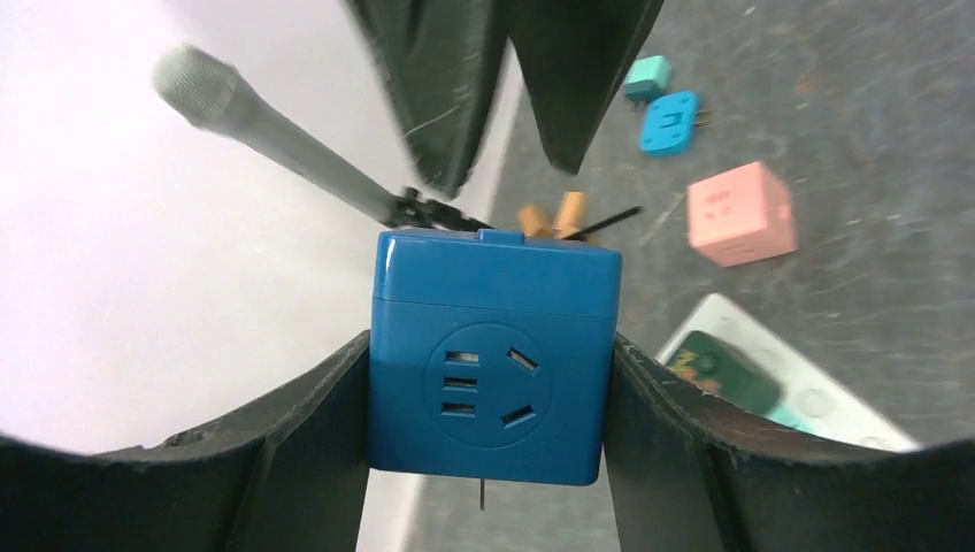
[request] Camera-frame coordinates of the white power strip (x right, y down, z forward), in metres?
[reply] (0.214, 0.086, 0.323)
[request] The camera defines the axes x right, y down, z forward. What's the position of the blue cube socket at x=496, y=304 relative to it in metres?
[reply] (0.000, 0.006, 0.114)
